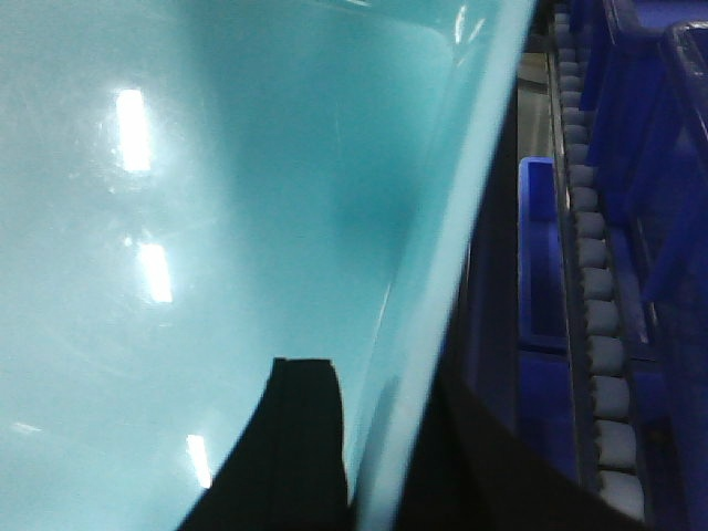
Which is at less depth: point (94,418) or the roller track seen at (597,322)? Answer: point (94,418)
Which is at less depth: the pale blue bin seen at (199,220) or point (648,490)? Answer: the pale blue bin seen at (199,220)
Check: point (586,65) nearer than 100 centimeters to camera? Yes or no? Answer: yes
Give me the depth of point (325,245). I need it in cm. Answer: approximately 19.3 centimeters
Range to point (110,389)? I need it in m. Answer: approximately 0.183 meters
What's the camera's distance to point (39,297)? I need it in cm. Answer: approximately 18.7 centimeters
